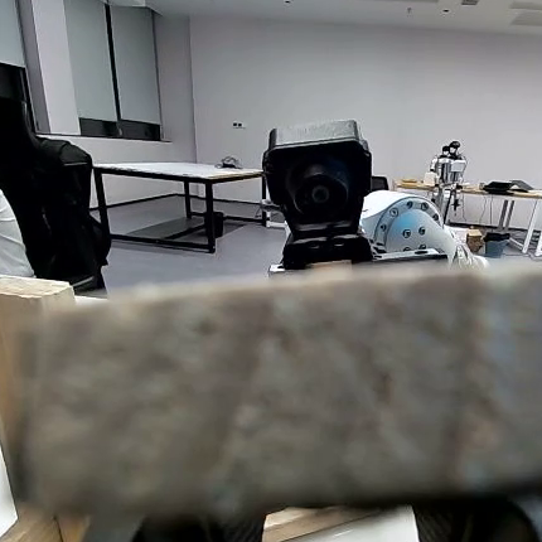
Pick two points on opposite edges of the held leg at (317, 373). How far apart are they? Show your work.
Real size ≈ 3.1 cm
Endpoints: (309, 277), (330, 504)
Size in the image = sqrt((330 - 309)^2 + (504 - 277)^2) = 228 px
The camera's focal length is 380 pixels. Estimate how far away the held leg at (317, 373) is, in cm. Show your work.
Distance from the camera = focal length * real size / size in the image = 380 * 3.1 / 228 = 5.2 cm
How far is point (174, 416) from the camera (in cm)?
5.5
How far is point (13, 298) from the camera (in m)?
0.152
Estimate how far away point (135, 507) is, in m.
0.051
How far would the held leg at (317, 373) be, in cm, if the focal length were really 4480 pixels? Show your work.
Distance from the camera = focal length * real size / size in the image = 4480 * 3.1 / 228 = 60.9 cm
